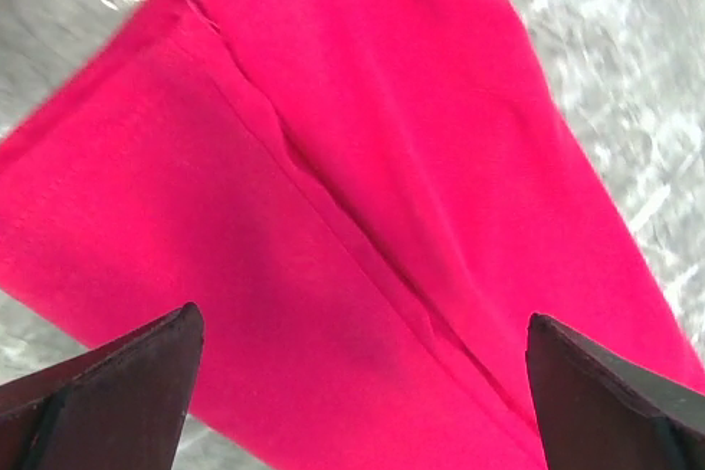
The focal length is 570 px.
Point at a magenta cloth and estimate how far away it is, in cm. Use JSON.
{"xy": [318, 145], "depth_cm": 21.1}
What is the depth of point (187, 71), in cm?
18.8
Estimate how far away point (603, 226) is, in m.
0.285
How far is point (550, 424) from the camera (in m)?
0.128
